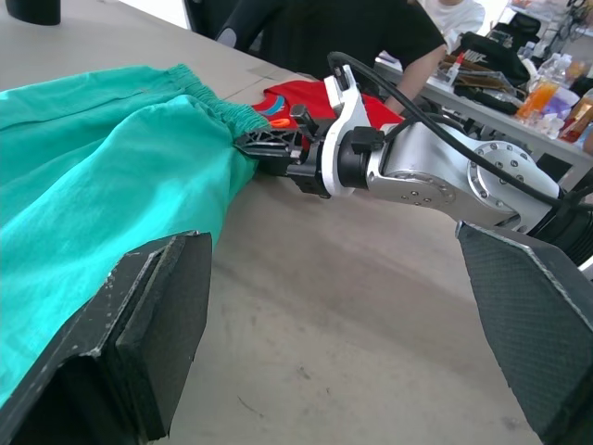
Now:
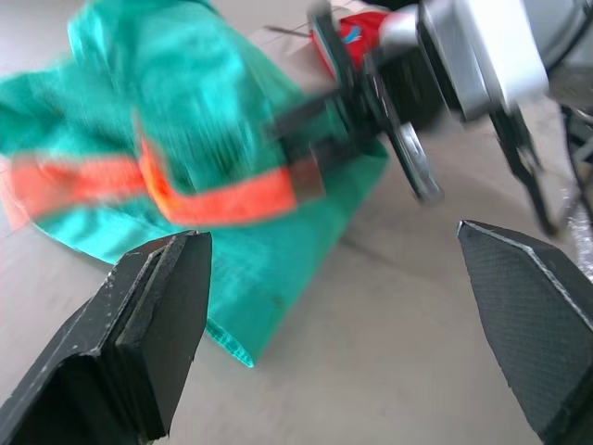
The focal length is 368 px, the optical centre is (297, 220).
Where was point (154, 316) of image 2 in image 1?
on the gripper
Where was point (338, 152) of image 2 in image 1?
moved
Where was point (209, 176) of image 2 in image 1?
hidden
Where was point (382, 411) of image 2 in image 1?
out of view
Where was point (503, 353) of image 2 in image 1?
on the gripper
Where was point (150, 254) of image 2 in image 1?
on the gripper
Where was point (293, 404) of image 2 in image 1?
out of view
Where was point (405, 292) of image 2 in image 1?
[344, 422]
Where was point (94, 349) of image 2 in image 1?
on the gripper
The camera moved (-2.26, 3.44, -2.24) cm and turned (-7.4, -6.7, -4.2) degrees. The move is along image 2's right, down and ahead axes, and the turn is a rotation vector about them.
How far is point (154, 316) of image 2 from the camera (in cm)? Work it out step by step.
Same point in image 1: it moves with the camera, so can't triangulate
Depth ≈ 6.1 cm
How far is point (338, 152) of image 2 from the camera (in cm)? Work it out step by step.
Same point in image 1: it moved, so can't triangulate
Depth ≈ 18.6 cm
